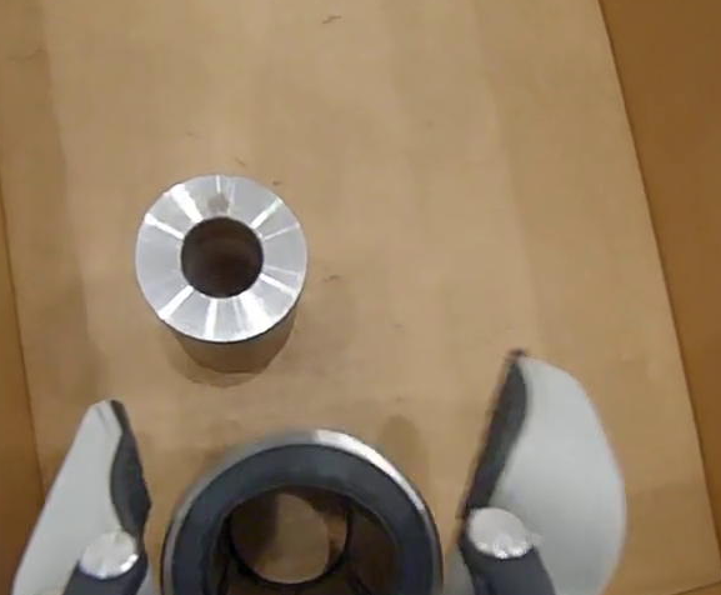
[request] Of the spot at pixel (479, 533) and the metal sleeve seen at (223, 268), which lies nearer to the camera?
[reply] the spot at pixel (479, 533)
[request] what is distance between the metal sleeve seen at (223, 268) and the spot at pixel (461, 275)
[reply] about 7.8 cm
[request] Say the depth of the spot at pixel (652, 99).
[reply] about 19.6 cm
[request] The spot at pixel (652, 99) from the spot at pixel (266, 521), distance?
[reply] about 17.4 cm
